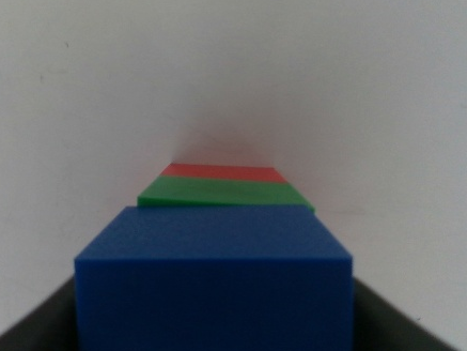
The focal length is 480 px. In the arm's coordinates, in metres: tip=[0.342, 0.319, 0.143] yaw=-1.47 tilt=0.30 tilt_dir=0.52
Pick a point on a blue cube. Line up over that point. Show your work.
Blue cube: pixel (211, 299)
Where the gripper would land: (212, 308)
Gap right in the image ≈ 0.001 m
Gap up in the image ≈ 0.009 m
Image right, in the arm's axes = (cos(yaw), sin(yaw)) = (cos(-1.47), sin(-1.47)) = (0.101, -0.995)
Image up, in the arm's axes = (-sin(yaw), cos(yaw)) = (0.995, 0.101)
Move = gap right * image right + gap up * image up = 0.001 * (0.101, -0.995) + 0.009 * (0.995, 0.101) = (0.009, 0.000) m
Goal = tip + move = (0.342, 0.319) + (0.009, 0.000) = (0.351, 0.319) m
Length of the move = sqrt(0.009^2 + 0.000^2) = 0.009 m
Lined up before the move (within 0.02 m)? 0.009 < 0.02, so yes
